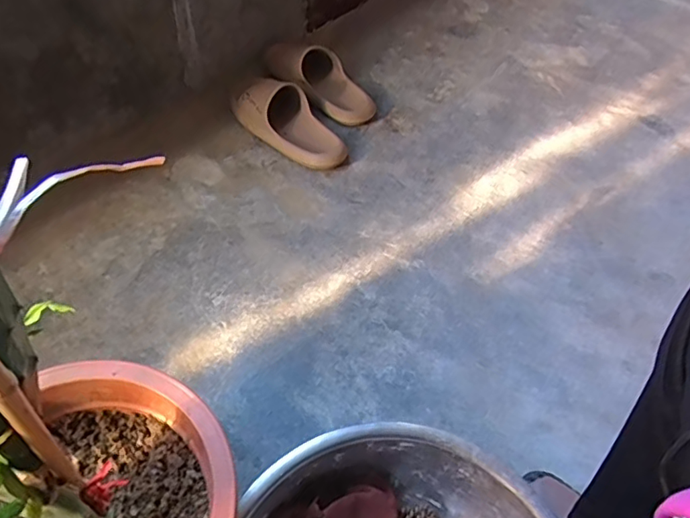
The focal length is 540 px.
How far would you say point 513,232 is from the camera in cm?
92.3

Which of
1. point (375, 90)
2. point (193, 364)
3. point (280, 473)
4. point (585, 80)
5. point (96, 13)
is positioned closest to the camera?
point (280, 473)

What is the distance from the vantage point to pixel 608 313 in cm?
83.8

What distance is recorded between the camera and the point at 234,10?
3.247 ft

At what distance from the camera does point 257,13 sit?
40.16 inches

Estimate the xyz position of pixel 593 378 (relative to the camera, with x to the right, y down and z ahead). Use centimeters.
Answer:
(35.7, 17.1, 77.2)

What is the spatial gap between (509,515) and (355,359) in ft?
0.909

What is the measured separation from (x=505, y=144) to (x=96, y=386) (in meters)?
0.847

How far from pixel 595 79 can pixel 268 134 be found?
0.768m

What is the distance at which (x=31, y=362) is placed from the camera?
13.17 inches

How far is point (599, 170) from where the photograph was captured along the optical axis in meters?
1.052

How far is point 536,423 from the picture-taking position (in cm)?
72.5

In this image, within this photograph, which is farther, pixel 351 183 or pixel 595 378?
pixel 351 183

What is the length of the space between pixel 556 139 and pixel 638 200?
0.194 metres

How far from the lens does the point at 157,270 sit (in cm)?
82.5

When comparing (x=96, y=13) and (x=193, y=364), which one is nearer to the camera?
(x=193, y=364)

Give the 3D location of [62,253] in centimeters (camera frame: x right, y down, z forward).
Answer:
(-43.9, -0.9, 83.4)

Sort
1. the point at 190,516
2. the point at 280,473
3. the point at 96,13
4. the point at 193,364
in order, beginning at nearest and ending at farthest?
1. the point at 190,516
2. the point at 280,473
3. the point at 193,364
4. the point at 96,13

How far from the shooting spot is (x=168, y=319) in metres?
0.783

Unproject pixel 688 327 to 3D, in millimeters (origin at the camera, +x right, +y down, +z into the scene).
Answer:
(245, 49, 382)

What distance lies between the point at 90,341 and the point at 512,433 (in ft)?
1.942

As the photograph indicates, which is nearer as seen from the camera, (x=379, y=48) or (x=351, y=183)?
(x=351, y=183)

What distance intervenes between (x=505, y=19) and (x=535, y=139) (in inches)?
15.61
